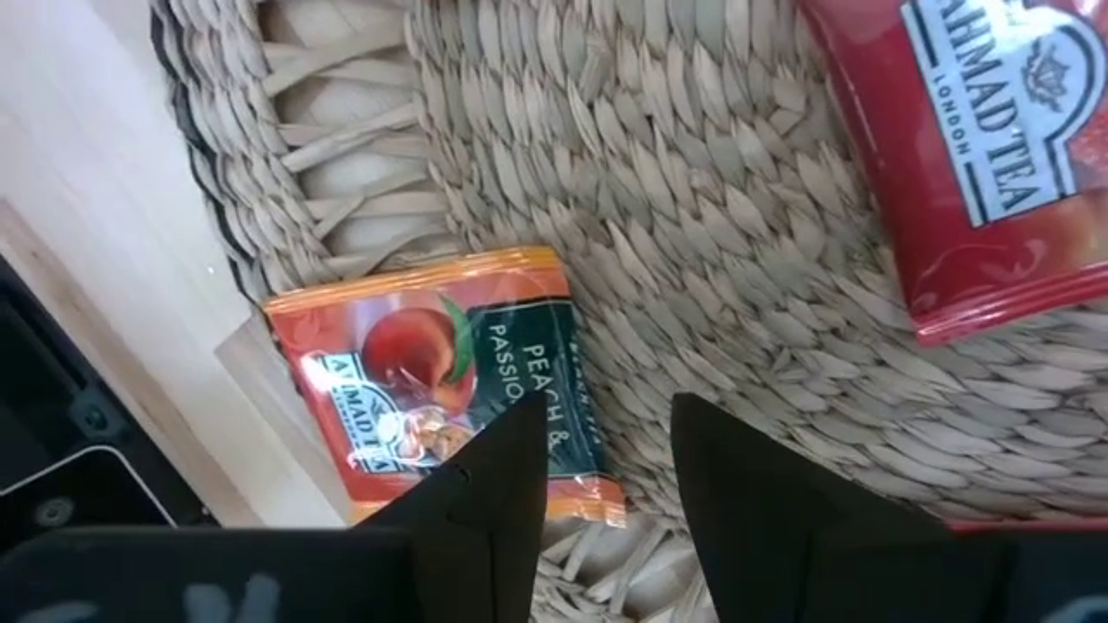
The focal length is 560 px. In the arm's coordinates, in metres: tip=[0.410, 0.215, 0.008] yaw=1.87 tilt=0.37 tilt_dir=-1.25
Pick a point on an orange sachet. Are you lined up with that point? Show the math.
Orange sachet: at (416, 390)
Going straight down, the gripper lands at: (621, 391)
Gap right in the image ≈ -0.044 m
Gap up in the image ≈ -0.004 m
Image right, in the arm's axes = (cos(yaw), sin(yaw)) = (cos(1.87), sin(1.87)) = (-0.295, 0.956)
Image up, in the arm's axes = (-sin(yaw), cos(yaw)) = (-0.956, -0.295)
Move = gap right · image right + gap up · image up = -0.044 · (-0.295, 0.956) + (-0.004) · (-0.956, -0.295) = (0.017, -0.041) m
Goal = tip + move = (0.410, 0.215) + (0.017, -0.041) = (0.427, 0.174) m
Length of the move = √(0.017² + (-0.041)²) = 0.044 m
Lined up (within 0.02 m)? 0.044 ≥ 0.02, so no
